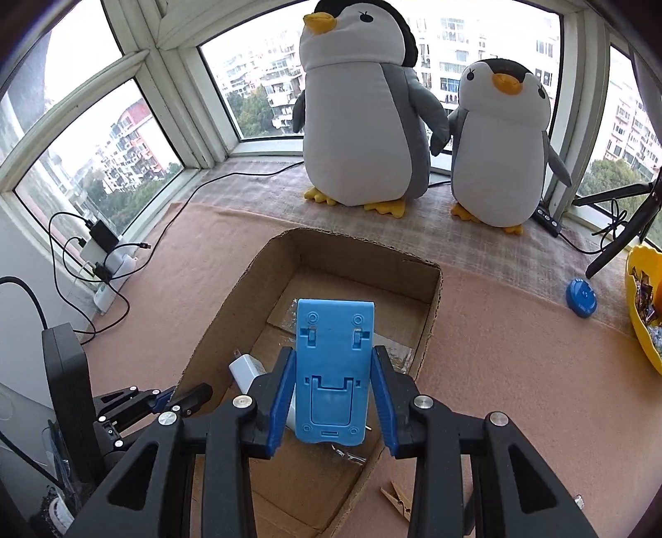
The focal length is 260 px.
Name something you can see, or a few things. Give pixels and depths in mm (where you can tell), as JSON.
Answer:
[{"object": "blue phone stand", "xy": [333, 373], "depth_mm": 116}, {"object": "wooden clothespin", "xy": [397, 499], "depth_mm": 151}, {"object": "blue round cap", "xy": [581, 298]}, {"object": "power strip", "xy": [106, 296]}]

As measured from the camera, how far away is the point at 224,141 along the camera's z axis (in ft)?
1.61

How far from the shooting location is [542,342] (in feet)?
0.64

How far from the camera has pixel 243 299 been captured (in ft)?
0.77

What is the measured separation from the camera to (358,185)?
30.5 centimetres

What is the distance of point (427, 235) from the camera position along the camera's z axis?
0.29 metres

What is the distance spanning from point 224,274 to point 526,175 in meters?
0.39

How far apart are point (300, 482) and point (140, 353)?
0.28 meters

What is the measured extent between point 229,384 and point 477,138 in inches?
14.47

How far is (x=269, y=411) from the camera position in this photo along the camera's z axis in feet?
0.24

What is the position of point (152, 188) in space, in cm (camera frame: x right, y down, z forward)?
(-42.8, -23.6, 46.3)

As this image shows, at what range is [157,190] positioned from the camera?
0.48m

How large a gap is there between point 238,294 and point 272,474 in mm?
172

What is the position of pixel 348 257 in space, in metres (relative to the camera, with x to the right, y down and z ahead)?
(0.016, -0.030, 0.244)

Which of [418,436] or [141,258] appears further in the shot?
[141,258]

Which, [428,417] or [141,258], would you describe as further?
[141,258]

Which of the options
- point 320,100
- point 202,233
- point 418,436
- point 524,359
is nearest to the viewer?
point 418,436

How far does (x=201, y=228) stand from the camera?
39.7cm
